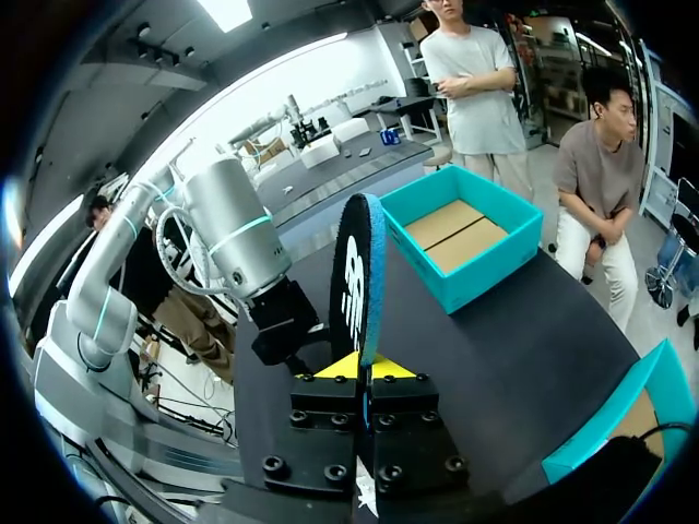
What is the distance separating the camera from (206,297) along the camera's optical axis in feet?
4.750

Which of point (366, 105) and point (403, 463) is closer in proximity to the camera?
point (403, 463)

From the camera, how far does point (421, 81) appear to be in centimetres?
318.7

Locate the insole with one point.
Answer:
[357, 280]

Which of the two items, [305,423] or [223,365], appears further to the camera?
[223,365]

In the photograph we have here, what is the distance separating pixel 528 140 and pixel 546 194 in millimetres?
1204

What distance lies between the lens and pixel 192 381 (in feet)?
5.532

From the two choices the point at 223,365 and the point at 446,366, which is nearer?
the point at 446,366

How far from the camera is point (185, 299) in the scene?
3.996 feet

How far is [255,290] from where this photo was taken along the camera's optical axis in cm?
26.5

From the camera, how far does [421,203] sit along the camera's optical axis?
0.717m

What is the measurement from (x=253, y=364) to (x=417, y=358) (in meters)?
0.489

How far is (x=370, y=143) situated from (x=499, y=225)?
4.597 ft

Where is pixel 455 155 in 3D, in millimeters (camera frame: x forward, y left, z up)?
(2678, -1209, 1536)

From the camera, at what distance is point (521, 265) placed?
1.591 ft

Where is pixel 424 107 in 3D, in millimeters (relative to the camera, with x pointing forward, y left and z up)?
(2720, -852, 2394)

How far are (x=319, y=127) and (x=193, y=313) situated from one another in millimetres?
3203

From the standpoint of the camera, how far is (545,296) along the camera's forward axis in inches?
16.19
